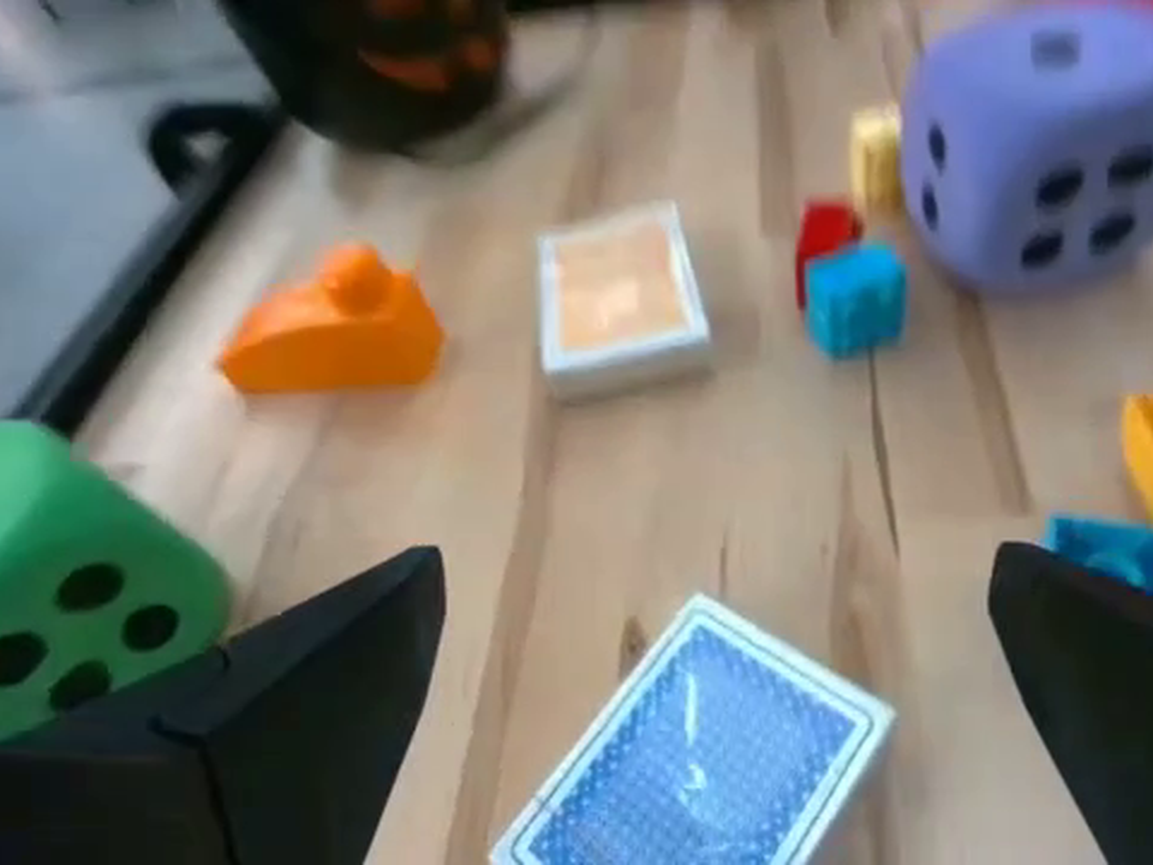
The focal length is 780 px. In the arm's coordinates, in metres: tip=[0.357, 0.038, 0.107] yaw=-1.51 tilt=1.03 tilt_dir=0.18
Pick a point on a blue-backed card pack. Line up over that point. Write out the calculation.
Blue-backed card pack: at (719, 760)
Going straight down, the gripper lands at: (779, 777)
Gap right in the picture: about -0.014 m
Gap up in the picture: about 0.005 m
Picture right, in the arm's axes = (cos(yaw), sin(yaw)) = (cos(-1.51), sin(-1.51)) = (0.061, -0.998)
Picture up, in the arm's axes = (-sin(yaw), cos(yaw)) = (0.998, 0.061)
Move = gap right * picture right + gap up * picture up = -0.014 * (0.061, -0.998) + 0.005 * (0.998, 0.061) = (0.004, 0.014) m
New position = tip + move = (0.357, 0.038) + (0.004, 0.014) = (0.361, 0.052) m
Distance to move = sqrt(0.004^2 + 0.014^2) = 0.015 m
Lined up already (within 0.02 m)? 0.015 < 0.02, so yes
